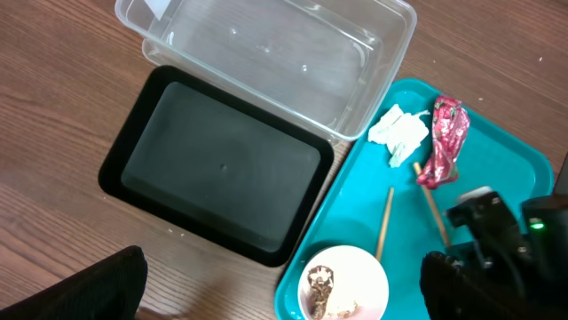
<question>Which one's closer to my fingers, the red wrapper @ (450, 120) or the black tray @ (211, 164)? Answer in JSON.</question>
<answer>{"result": "black tray"}</answer>
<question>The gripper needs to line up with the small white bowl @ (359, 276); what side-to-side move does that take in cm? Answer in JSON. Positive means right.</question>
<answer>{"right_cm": 10.5}</answer>
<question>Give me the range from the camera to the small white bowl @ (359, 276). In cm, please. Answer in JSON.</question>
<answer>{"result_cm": 39.9}</answer>
